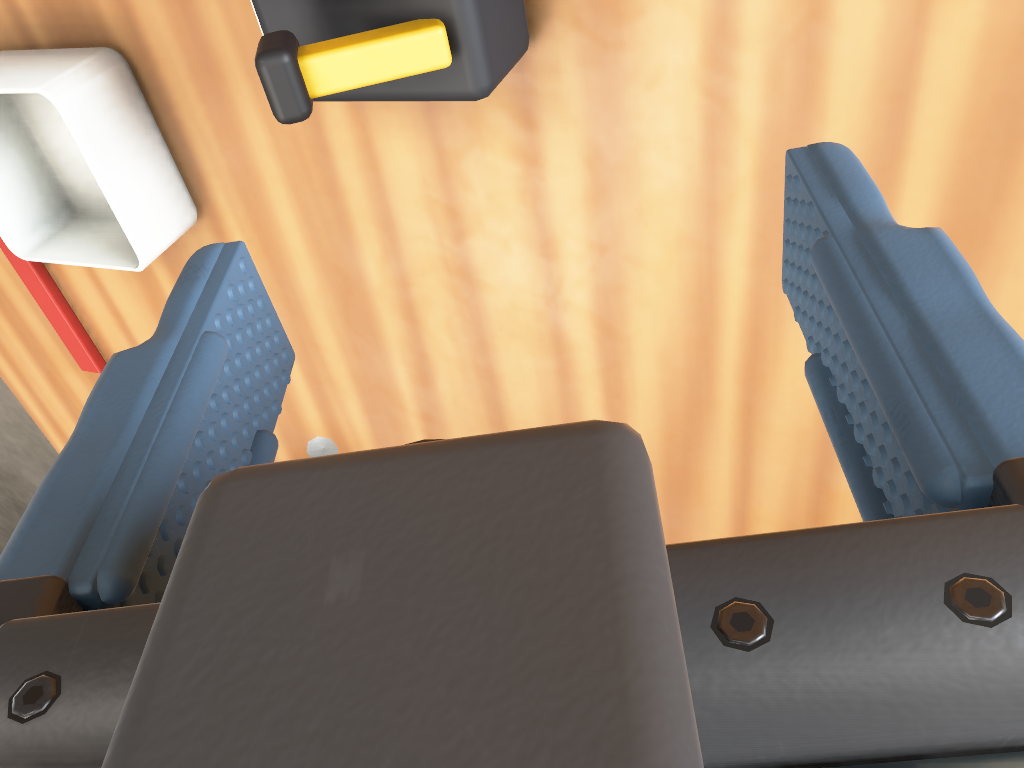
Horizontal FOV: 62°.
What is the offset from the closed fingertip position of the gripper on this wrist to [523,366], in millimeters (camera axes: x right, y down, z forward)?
(6, 12, 350)

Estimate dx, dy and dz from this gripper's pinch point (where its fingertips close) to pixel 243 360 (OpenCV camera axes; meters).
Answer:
(-0.047, 0.019, -0.012)

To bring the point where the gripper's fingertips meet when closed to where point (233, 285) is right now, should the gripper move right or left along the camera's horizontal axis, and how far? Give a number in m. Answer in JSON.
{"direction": "left", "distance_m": 0.048}

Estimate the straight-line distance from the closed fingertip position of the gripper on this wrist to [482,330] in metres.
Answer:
0.343

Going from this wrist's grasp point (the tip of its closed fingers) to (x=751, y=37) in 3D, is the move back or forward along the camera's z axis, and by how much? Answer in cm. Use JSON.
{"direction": "forward", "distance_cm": 17.6}

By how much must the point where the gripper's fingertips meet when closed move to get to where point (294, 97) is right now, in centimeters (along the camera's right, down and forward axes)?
(-8.1, -8.2, 15.5)

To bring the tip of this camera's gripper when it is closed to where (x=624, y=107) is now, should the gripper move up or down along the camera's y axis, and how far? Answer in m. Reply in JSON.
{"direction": "up", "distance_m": 0.098}

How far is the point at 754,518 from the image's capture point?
52.3 centimetres

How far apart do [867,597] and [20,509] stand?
416.7cm

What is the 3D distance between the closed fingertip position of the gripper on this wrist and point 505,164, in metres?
0.272

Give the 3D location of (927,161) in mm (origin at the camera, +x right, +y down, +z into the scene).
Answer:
(166, -89, 340)

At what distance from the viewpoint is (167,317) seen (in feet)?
0.451

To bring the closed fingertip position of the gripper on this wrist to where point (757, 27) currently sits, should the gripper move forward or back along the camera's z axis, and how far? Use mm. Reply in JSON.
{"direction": "forward", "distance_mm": 173}

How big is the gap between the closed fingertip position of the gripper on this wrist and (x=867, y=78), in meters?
0.238

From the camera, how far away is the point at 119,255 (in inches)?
19.83

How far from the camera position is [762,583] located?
70 mm

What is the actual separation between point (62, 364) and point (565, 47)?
542mm

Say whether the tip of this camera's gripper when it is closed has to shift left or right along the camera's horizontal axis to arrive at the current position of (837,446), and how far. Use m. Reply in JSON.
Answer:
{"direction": "right", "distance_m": 0.046}

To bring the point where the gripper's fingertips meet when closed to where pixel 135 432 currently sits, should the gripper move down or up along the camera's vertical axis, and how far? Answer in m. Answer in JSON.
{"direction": "down", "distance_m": 0.029}

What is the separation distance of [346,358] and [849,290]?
47.7 centimetres
